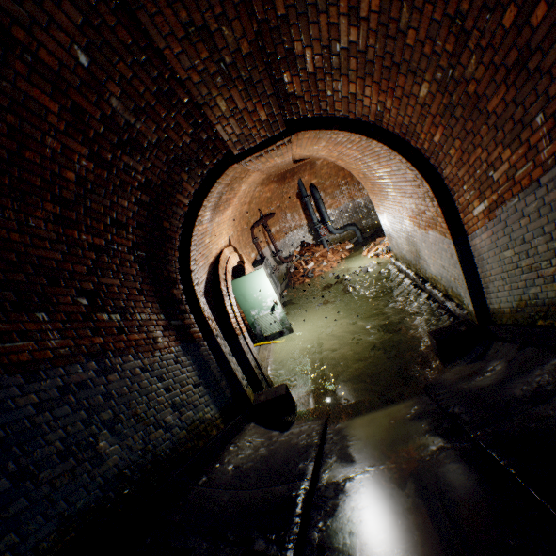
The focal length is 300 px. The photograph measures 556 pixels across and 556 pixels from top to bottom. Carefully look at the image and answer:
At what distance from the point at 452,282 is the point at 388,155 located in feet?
9.07

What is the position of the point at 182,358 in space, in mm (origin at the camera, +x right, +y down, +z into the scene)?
(-1416, 1195, 4419)

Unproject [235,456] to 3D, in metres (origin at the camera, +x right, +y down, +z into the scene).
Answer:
(-0.58, 2.44, 4.06)

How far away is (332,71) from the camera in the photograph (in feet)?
11.2

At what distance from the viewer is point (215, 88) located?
10.5 feet

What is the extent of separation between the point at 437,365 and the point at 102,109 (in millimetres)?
6199

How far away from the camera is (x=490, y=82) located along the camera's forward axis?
269 cm

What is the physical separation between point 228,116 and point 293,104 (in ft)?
2.98

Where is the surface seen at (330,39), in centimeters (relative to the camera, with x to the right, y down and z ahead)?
(52, -236, 301)

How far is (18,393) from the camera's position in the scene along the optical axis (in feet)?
7.34

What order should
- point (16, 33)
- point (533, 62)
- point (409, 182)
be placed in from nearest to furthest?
point (16, 33) < point (533, 62) < point (409, 182)

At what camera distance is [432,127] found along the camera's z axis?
368cm

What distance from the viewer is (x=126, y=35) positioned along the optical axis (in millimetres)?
2500

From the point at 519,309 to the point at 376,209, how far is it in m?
5.98

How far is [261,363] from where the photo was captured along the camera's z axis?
6546mm

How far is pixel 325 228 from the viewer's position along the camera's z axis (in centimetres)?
1322

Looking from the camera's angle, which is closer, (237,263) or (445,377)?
(445,377)

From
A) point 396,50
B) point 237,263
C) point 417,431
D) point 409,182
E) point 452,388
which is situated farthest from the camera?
point 237,263

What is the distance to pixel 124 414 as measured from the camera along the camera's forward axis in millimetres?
3077

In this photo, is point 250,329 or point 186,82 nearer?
point 186,82

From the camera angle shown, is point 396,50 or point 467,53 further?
point 396,50

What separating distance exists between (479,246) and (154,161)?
4.51 metres

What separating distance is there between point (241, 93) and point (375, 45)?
1436 mm
